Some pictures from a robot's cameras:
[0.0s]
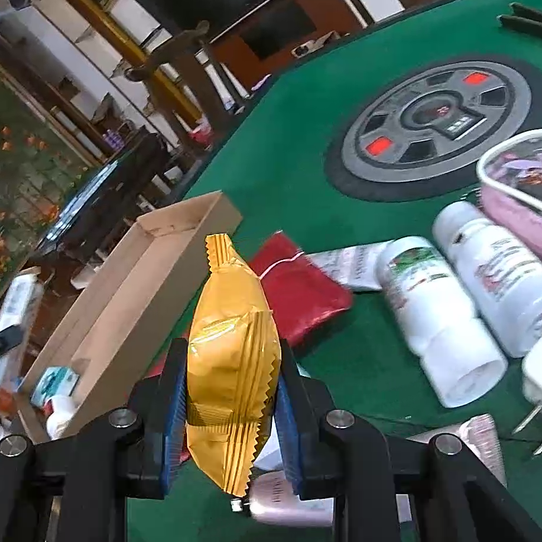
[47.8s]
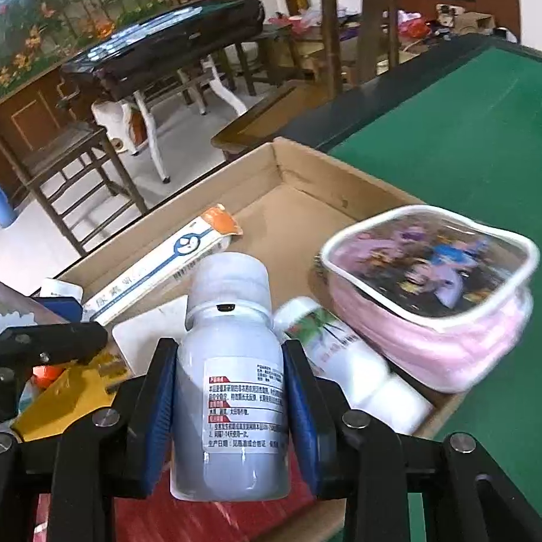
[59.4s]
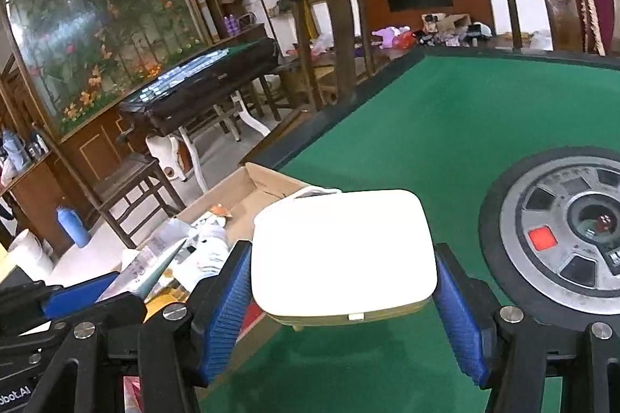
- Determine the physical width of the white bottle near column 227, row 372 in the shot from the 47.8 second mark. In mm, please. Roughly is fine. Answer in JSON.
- {"estimate_mm": 32}
